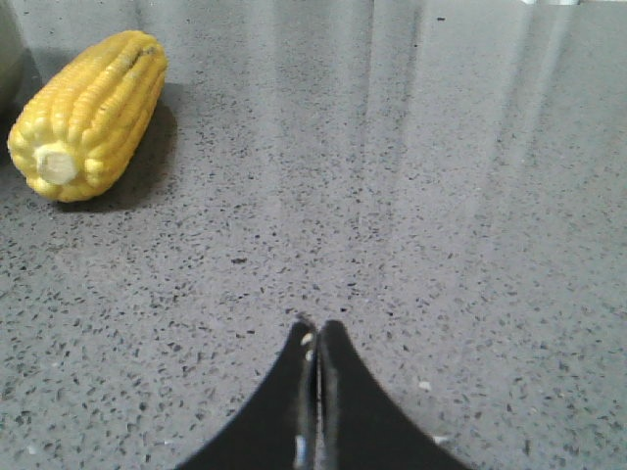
**Check which of the spot at (322, 439) and the corn at (89, 112) is farther from the camera. Reply in plain English.**
Out of the spot at (322, 439) and the corn at (89, 112), the one further from the camera is the corn at (89, 112).

**Where along the depth axis is the spot at (426, 412), counting from the camera? Answer in centimeters. Reply in plain English.**
The spot at (426, 412) is at a depth of 15 cm.

**Can you tell how far the spot at (6, 112) is from the camera? Answer in centimeters. Reply in plain English.**
Along the camera's viewing axis, the spot at (6, 112) is 30 cm out.

**What's the depth to the spot at (18, 218)? Answer in centimeters. Reply in plain English.**
The z-distance from the camera to the spot at (18, 218) is 22 cm.

**How long would a straight line from the spot at (426, 412) to the corn at (89, 112) be? Answer in centimeters. Reply in plain English.**
The actual distance between the spot at (426, 412) and the corn at (89, 112) is close to 18 cm.

**Estimate the real-world distance between the spot at (6, 112) and the spot at (322, 439). Answer in centimeters. Reply in plain English.**
In the real scene, the spot at (6, 112) and the spot at (322, 439) are separated by 29 cm, point to point.

**By how much does the camera's distance to the spot at (143, 147) exceed its distance to the spot at (367, 356)? Answer in centimeters. Reply in plain English.**
The depth offset of the spot at (143, 147) relative to the spot at (367, 356) is 11 cm.

**What is the depth value of the spot at (170, 112)? Answer in centimeters. Reply in plain English.**
The spot at (170, 112) appears at a camera distance of 31 cm.

